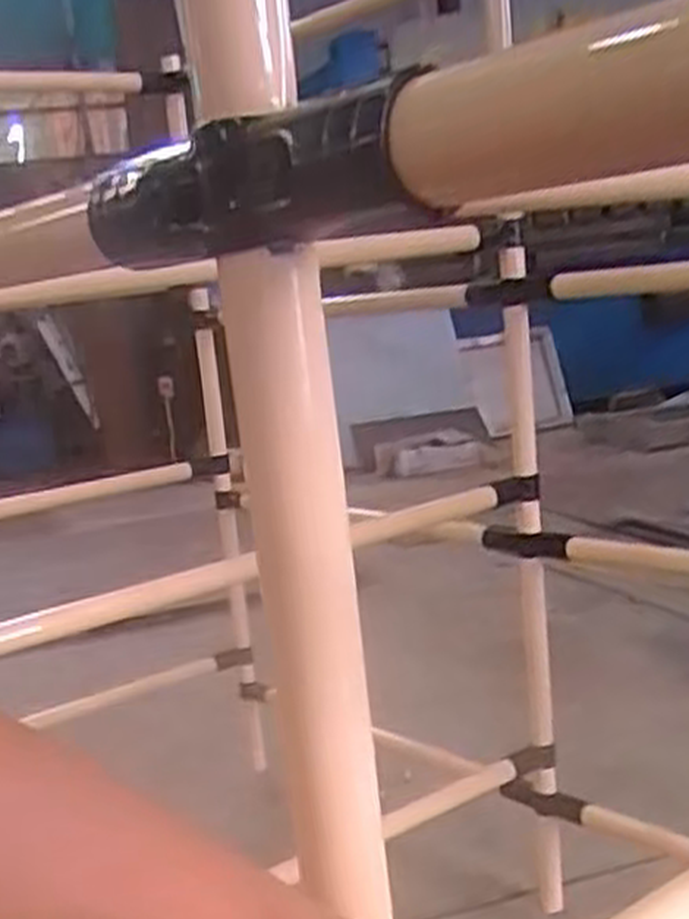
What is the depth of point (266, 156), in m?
0.277
